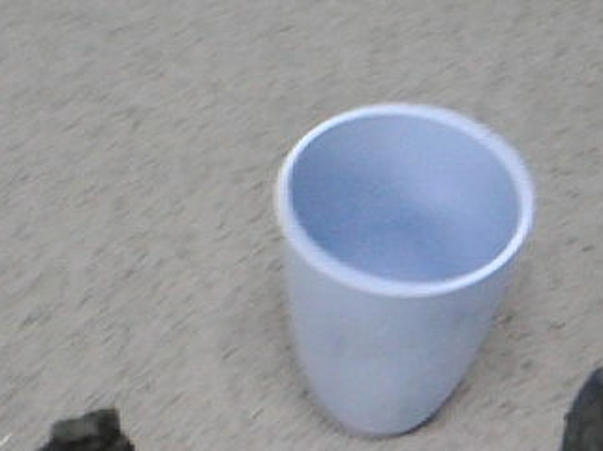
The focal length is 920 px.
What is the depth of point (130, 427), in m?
0.344
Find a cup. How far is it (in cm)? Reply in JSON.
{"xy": [401, 202], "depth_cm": 33.4}
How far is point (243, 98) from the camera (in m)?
0.467
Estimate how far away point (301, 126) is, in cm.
45.7
